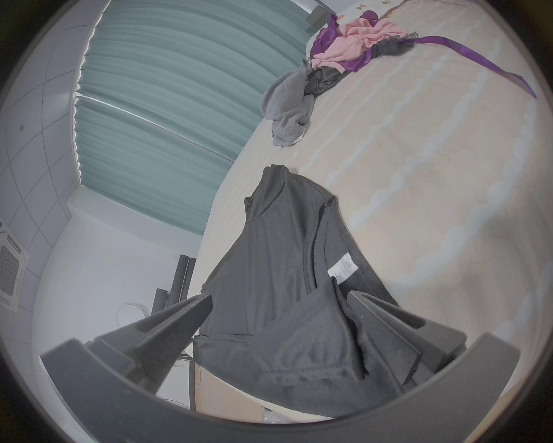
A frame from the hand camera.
> State how much farther from the camera the surface at column 273, row 254 is than the surface at column 365, row 145. Give it in centimeters. Leave out the unit.
7.4
> How far does the camera sit from the surface at column 284, row 245, in centimeters? Leave out the unit.
22.2
> Give an estimate of the distance between the surface at column 335, row 131 and the surface at column 221, row 151. Give it in centimeters. Leave out the unit.
163.1
> What distance is the surface at column 346, row 349 from the camera at, in centimeters? Leave out the unit.
9.5
